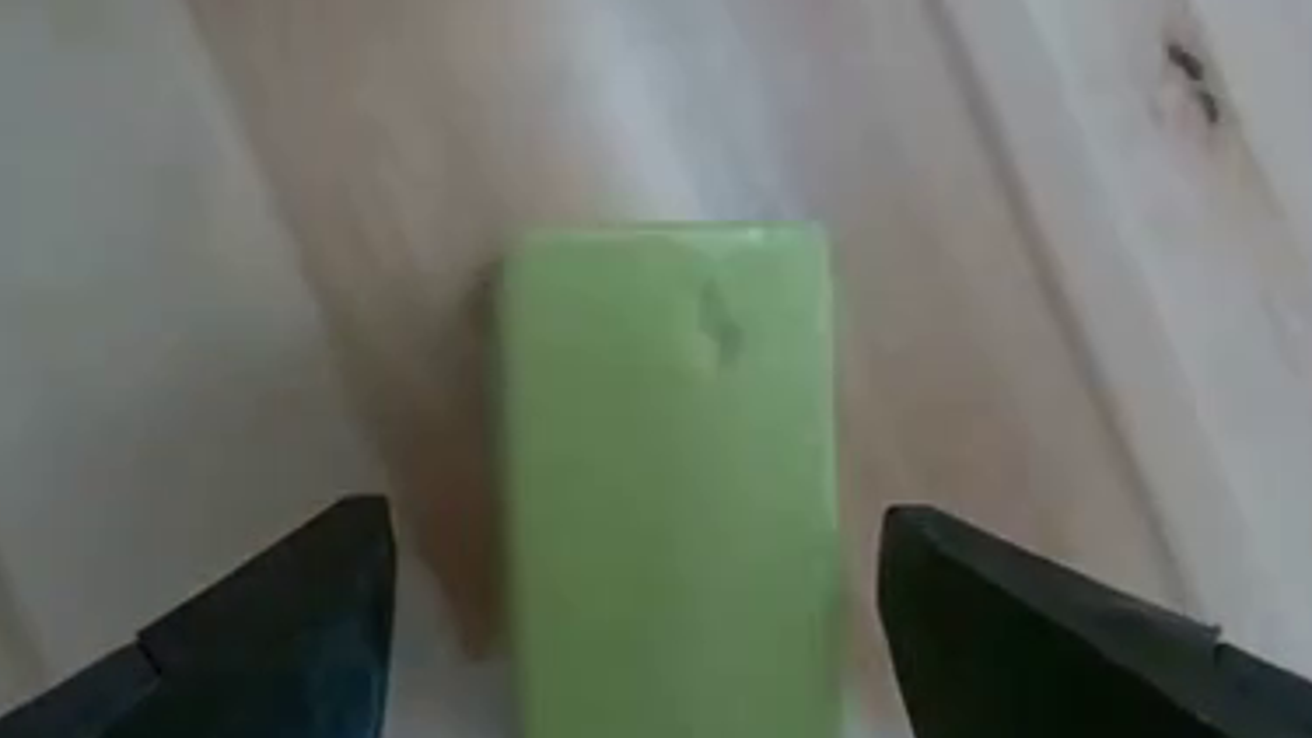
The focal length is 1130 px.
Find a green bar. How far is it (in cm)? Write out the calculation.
Location: (669, 396)
Edge pixels: (510, 570), (836, 561)
Span in the image = √((836 - 510)² + (570 - 561)²) = 326 px
Actual span ≈ 2.8 cm
Distance = focal length · actual span / span in the image = 1130 · 2.8 / 326 = 9.7 cm
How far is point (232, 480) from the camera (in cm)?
12.9
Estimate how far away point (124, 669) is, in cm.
6.9
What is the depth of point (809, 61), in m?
0.128
